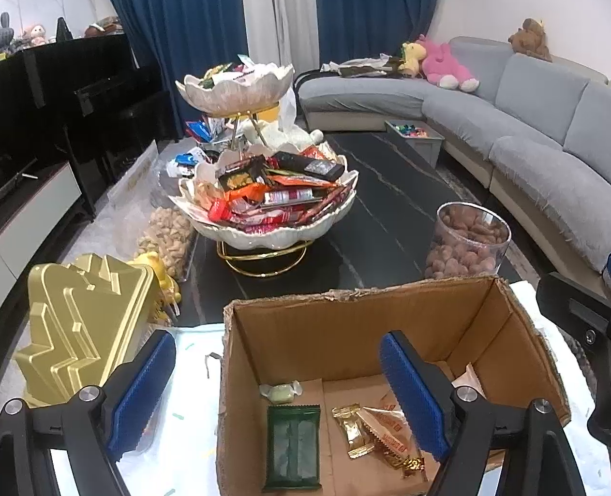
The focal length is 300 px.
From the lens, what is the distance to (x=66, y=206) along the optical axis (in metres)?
1.121

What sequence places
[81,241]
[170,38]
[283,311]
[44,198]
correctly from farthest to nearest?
[170,38] > [81,241] > [44,198] > [283,311]

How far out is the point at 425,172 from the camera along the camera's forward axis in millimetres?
706

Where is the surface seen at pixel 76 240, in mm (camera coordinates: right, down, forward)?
(-1200, -49, 1229)

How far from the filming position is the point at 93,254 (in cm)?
26.2

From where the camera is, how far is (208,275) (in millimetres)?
450

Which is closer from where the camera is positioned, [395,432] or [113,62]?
[395,432]

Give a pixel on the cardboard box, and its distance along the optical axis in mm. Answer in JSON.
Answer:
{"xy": [378, 327], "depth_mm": 242}

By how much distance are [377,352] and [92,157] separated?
180.9cm

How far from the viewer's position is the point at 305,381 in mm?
296

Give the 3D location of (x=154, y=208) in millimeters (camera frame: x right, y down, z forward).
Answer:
(-234, -63, 420)

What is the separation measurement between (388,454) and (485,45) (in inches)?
100.57

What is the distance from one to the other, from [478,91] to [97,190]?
8.695 ft

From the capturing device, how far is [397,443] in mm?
219

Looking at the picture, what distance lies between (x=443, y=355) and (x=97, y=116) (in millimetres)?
1888

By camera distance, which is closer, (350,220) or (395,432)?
(395,432)

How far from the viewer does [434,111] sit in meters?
1.440

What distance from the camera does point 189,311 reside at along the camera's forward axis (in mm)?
394
